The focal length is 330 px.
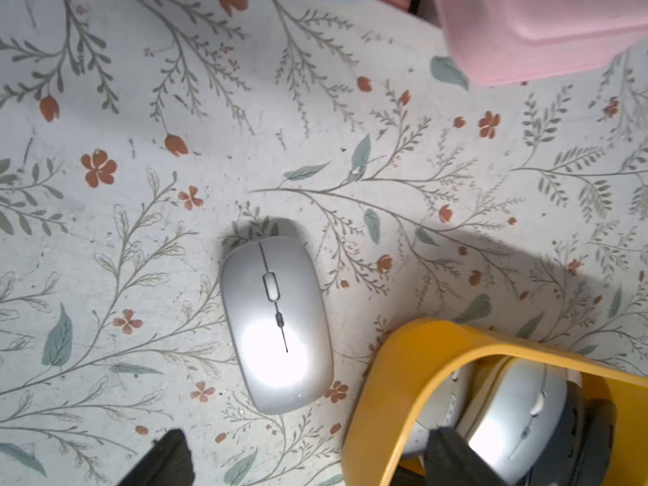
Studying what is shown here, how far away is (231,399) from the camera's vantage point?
210 millimetres

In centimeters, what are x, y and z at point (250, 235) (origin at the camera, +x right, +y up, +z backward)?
(-4.4, 0.4, -19.4)

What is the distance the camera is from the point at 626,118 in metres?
0.26

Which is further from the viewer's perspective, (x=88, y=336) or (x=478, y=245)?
(x=478, y=245)

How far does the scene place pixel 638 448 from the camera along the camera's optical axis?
0.27 meters

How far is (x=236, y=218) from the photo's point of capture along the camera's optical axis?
18.9 cm

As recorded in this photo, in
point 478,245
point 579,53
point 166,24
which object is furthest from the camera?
point 478,245

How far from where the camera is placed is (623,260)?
299 mm

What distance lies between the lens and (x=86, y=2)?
5.82 inches

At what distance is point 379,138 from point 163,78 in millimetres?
122

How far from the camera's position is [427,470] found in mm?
94

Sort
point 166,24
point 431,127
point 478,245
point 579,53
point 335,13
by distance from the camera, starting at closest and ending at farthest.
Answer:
point 579,53
point 166,24
point 335,13
point 431,127
point 478,245

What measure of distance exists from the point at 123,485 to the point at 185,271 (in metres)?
0.13

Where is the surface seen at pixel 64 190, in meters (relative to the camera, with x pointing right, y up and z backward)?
(-0.129, 0.024, -0.159)

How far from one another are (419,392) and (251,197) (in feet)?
0.44

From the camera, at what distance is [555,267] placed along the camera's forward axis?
0.28 meters

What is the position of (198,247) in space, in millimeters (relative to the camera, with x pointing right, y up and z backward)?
(-72, -3, -185)

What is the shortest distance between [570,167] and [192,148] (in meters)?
0.26

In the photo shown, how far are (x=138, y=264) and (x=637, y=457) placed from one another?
1.267ft

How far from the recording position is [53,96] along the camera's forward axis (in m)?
0.15

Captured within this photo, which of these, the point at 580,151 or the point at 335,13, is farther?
the point at 580,151

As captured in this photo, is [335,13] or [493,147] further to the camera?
[493,147]

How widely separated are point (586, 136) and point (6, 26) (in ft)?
1.14
